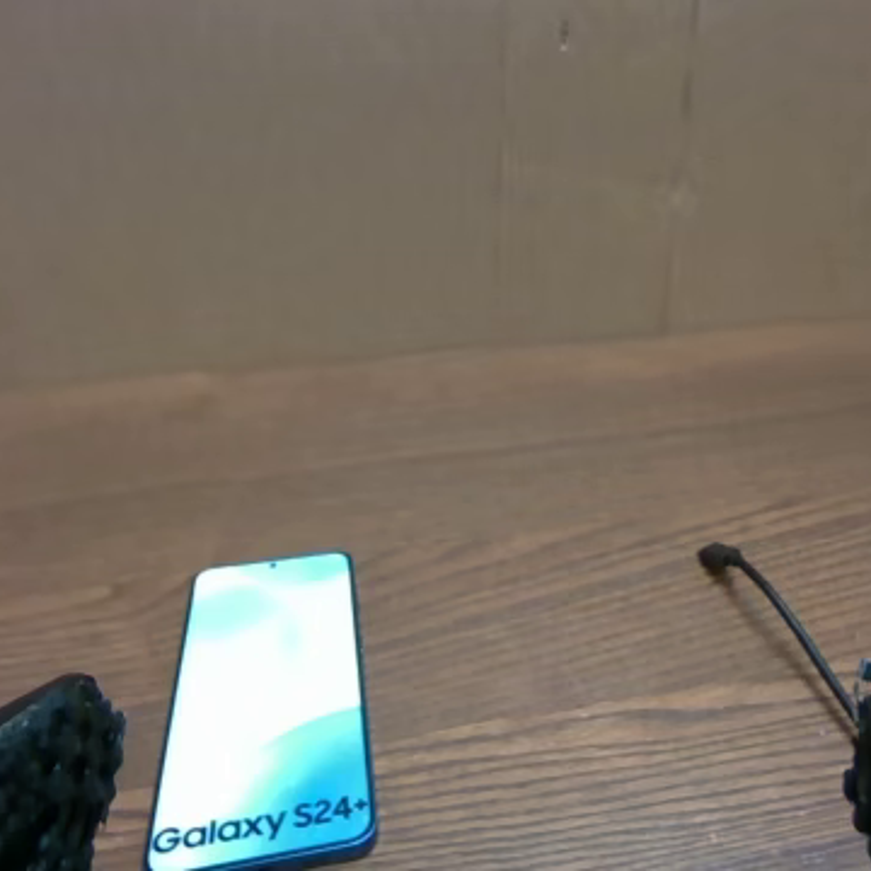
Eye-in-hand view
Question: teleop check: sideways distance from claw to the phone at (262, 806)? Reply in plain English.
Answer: The lateral move that lines the hand up with the phone is 7.8 cm to the left.

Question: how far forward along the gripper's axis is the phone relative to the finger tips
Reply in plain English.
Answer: The phone lies ahead of the gripper tips, along the gripper axis, by 11.3 cm.

